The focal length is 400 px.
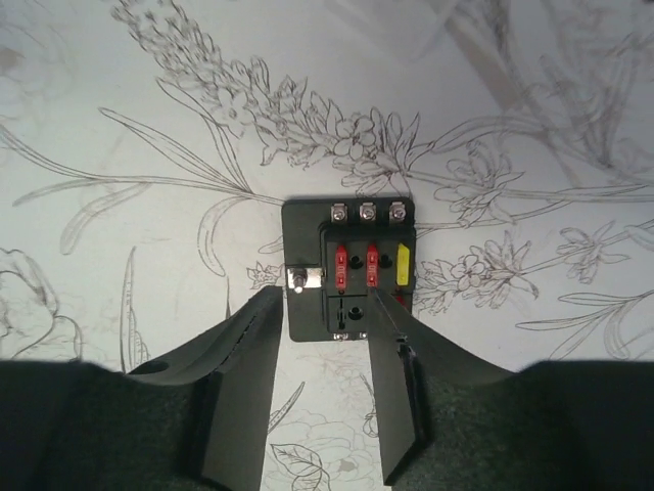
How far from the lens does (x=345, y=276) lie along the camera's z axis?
20.5cm

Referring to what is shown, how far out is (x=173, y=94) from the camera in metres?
0.193

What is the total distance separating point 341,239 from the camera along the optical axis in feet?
0.656

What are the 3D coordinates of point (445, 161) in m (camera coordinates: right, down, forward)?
(0.060, -0.045, 0.209)

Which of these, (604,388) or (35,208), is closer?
(604,388)

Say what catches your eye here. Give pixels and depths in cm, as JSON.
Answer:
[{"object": "fuse box", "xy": [349, 269], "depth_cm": 20.5}]

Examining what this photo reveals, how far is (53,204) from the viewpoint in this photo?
0.211 meters

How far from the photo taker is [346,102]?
0.197m

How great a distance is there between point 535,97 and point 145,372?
0.688ft

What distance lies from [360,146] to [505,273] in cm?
11.3

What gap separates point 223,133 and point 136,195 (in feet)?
0.190

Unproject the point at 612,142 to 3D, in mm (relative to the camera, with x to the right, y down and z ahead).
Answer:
(147, -55, 207)

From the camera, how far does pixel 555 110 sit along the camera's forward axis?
0.201 metres

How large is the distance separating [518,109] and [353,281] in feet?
0.395

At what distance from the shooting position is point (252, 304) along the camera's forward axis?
0.117 m

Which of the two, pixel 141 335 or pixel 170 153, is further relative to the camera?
pixel 141 335

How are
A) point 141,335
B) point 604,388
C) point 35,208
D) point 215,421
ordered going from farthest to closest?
1. point 141,335
2. point 35,208
3. point 215,421
4. point 604,388

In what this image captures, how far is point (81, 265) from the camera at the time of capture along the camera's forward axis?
0.223 metres
